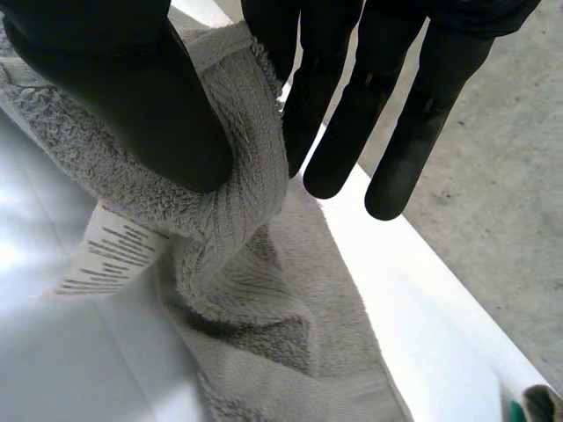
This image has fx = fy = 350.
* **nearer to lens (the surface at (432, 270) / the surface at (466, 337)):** The surface at (466, 337).
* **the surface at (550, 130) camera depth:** 48.2 cm.
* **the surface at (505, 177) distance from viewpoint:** 51.8 cm.
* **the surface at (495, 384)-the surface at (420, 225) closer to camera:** The surface at (495, 384).
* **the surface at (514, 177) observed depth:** 51.2 cm.
